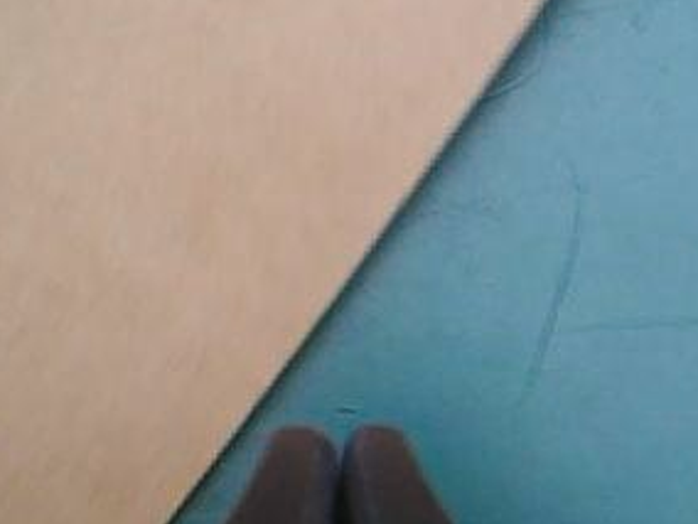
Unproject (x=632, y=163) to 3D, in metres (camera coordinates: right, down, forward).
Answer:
(0.056, -0.019, 0.240)

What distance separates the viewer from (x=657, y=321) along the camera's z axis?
0.774 feet

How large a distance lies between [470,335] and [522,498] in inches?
1.25

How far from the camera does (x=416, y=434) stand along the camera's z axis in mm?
235

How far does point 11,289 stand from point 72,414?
0.028m

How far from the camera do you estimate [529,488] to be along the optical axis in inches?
9.17

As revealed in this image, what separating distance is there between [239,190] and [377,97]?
3.3cm

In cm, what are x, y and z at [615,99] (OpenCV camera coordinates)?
(5.3, -3.2, 24.1)

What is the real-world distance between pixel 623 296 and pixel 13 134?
125 mm

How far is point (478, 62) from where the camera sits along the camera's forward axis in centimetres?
24.1

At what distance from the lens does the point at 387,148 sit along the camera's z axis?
0.240 meters

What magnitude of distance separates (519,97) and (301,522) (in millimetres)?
158

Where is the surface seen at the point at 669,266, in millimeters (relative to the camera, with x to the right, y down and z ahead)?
(62, 1, 237)

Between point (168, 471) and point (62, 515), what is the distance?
0.021m

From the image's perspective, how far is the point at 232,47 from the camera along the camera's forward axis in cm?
24.3

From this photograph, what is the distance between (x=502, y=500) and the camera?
9.16 inches

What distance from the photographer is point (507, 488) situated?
23.3cm

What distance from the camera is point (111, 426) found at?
0.235m
